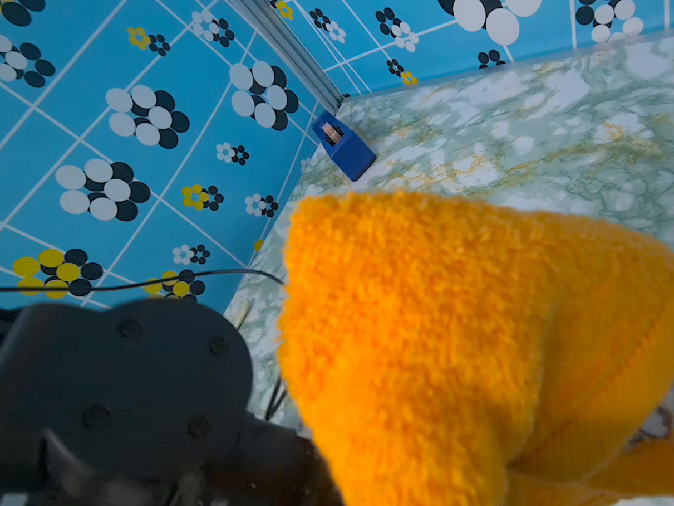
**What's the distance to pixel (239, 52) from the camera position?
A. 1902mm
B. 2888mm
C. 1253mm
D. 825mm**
D. 825mm

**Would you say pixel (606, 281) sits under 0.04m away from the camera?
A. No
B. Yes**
A. No

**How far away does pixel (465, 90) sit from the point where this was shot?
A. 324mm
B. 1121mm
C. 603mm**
C. 603mm

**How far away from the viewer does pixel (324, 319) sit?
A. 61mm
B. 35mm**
A. 61mm

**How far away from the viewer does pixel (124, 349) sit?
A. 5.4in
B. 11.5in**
A. 5.4in

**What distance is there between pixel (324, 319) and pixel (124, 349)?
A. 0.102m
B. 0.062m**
A. 0.102m

